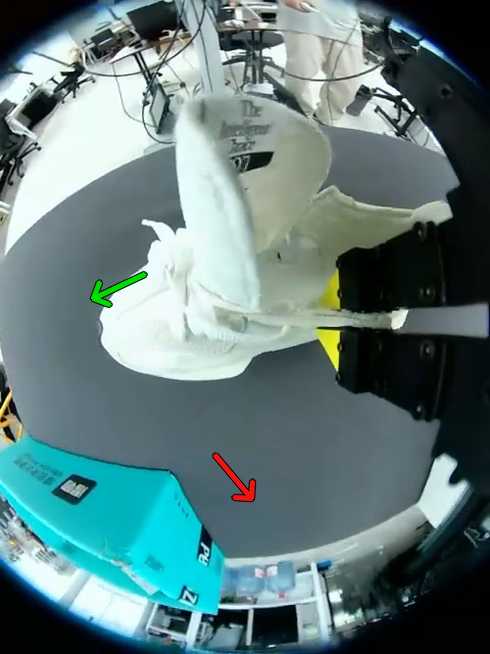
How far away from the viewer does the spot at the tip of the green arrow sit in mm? Somewhere near 212 mm.
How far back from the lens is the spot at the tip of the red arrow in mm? Depth: 209 mm.
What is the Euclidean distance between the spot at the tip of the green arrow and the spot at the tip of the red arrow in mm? approx 320 mm
